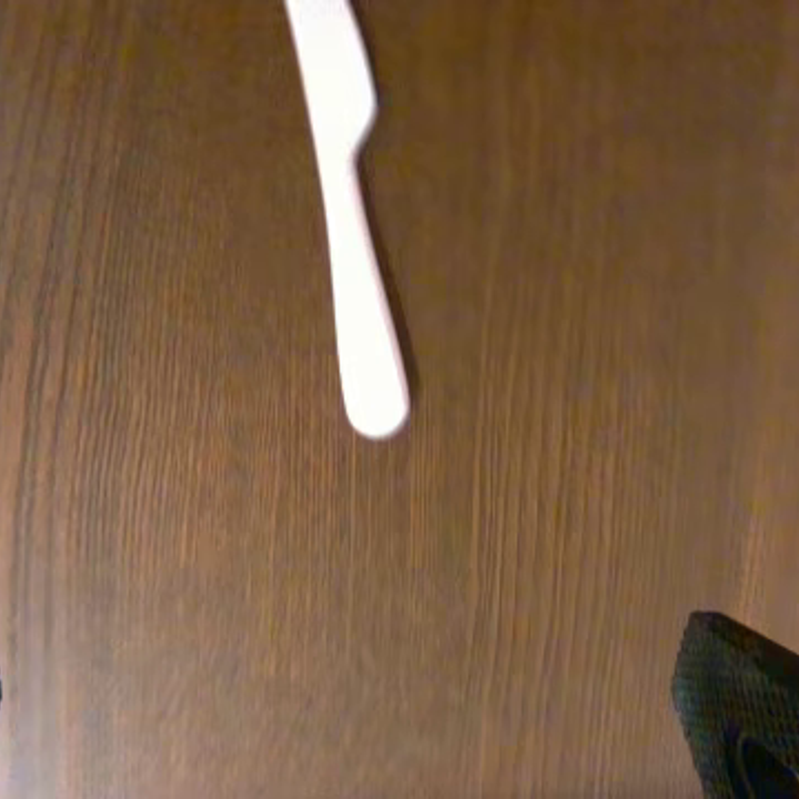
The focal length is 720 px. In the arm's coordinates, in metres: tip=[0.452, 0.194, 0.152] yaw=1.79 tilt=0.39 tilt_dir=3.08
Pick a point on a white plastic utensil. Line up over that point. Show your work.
White plastic utensil: pixel (336, 81)
Spot straight below the gripper: (287, 458)
Offset right in the picture ~ 0.016 m
Offset up in the picture ~ 0.129 m
Picture right, in the arm's axes = (cos(yaw), sin(yaw)) = (cos(1.79), sin(1.79)) = (-0.217, 0.976)
Picture up, in the arm's axes = (-sin(yaw), cos(yaw)) = (-0.976, -0.217)
Move = offset right * picture right + offset up * picture up = 0.016 * (-0.217, 0.976) + 0.129 * (-0.976, -0.217) = (-0.129, -0.012) m
New position = tip + move = (0.452, 0.194) + (-0.129, -0.012) = (0.323, 0.182) m
Distance to move = sqrt((-0.129)**2 + (-0.012)**2) = 0.130 m
Lined up before moving (within 0.02 m)? 0.130 >= 0.02, so no
